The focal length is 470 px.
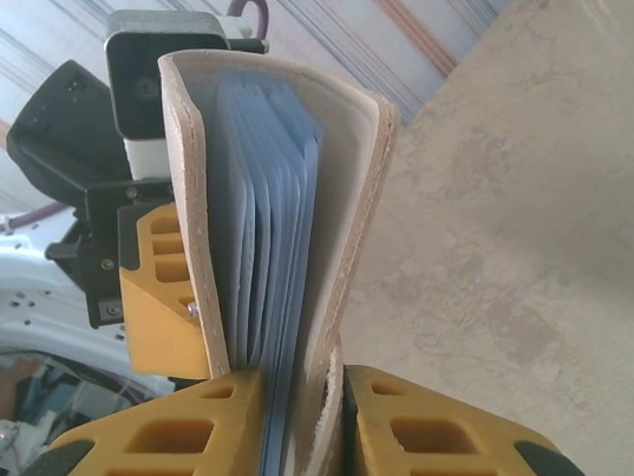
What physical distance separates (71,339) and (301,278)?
43.2 centimetres

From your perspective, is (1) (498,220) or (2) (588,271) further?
(1) (498,220)

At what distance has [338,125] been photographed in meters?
0.08

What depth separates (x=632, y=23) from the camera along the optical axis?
0.48 meters

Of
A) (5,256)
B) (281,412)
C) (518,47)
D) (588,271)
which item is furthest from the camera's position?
(518,47)

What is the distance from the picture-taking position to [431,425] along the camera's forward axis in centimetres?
7.4

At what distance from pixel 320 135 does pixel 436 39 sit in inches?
30.44

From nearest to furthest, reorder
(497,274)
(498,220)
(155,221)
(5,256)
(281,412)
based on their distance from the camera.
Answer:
(281,412)
(155,221)
(5,256)
(497,274)
(498,220)

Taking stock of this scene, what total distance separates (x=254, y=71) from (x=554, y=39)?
0.60m

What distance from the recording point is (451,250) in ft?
1.63

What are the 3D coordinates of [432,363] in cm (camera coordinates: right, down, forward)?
(10.5, 11.4, 43.1)

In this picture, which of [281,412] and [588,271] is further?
[588,271]

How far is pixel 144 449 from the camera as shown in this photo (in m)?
0.07

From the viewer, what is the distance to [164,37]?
0.15 m

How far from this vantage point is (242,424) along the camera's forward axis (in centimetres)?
7.0

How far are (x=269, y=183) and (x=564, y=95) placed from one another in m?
0.53

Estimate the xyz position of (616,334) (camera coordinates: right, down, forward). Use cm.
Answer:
(20.4, 6.6, 32.5)

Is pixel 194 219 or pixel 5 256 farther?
pixel 5 256

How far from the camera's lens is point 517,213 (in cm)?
45.6

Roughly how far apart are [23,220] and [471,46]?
28.31 inches

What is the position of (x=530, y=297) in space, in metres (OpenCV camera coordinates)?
(0.177, 0.049, 0.393)

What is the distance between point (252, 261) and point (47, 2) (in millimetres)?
701

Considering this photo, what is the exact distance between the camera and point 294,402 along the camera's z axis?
0.09m
